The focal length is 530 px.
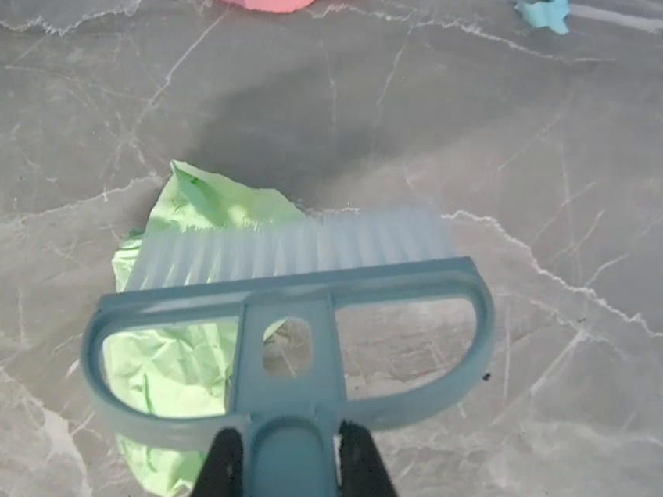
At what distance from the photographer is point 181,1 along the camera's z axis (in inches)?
8.90

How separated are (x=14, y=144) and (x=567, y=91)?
24.4 cm

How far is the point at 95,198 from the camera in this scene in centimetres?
22.8

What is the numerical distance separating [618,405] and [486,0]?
15.7 cm

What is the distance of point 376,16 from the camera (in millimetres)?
221

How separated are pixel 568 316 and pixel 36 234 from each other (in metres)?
0.225

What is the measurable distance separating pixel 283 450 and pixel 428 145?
0.512 feet

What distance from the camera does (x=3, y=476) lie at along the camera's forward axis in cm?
23.0

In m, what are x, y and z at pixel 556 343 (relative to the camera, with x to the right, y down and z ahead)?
(0.084, 0.031, 0.217)

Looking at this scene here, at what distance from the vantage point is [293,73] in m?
0.223

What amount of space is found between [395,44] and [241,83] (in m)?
0.069

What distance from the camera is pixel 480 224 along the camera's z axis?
0.718 ft

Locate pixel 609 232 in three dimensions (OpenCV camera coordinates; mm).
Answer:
(107, -8, 216)

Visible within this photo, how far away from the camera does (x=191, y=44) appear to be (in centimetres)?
22.6

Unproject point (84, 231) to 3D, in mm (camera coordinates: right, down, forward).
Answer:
(-110, -8, 228)

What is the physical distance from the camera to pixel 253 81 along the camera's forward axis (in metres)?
0.224

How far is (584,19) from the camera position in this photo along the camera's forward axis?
0.216 m
